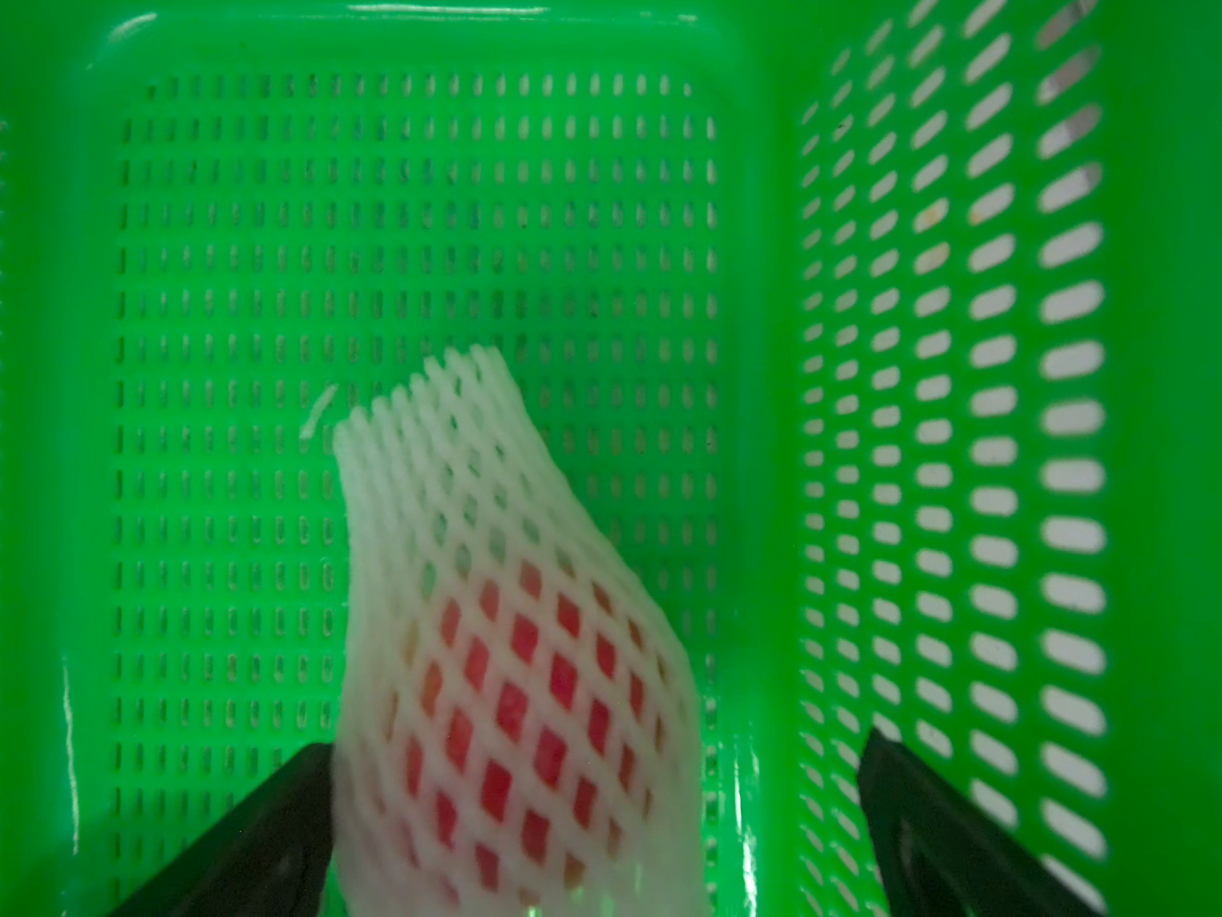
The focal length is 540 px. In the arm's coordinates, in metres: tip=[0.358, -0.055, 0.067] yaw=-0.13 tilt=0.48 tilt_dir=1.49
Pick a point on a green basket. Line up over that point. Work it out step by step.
Green basket: pixel (909, 257)
Spot straight below the gripper: (607, 764)
Gap right in the picture ~ 0.057 m
Gap up in the picture ~ 0.087 m
Picture right, in the arm's axes = (cos(yaw), sin(yaw)) = (cos(-0.13), sin(-0.13)) = (0.992, -0.130)
Picture up, in the arm's axes = (-sin(yaw), cos(yaw)) = (0.130, 0.992)
Move = gap right * picture right + gap up * picture up = 0.057 * (0.992, -0.130) + 0.087 * (0.130, 0.992) = (0.068, 0.079) m
Target = tip + move = (0.358, -0.055) + (0.068, 0.079) = (0.426, 0.024) m
Distance to move = sqrt(0.068**2 + 0.079**2) = 0.104 m
Lined up to begin with (within 0.02 m)? 0.104 >= 0.02, so no
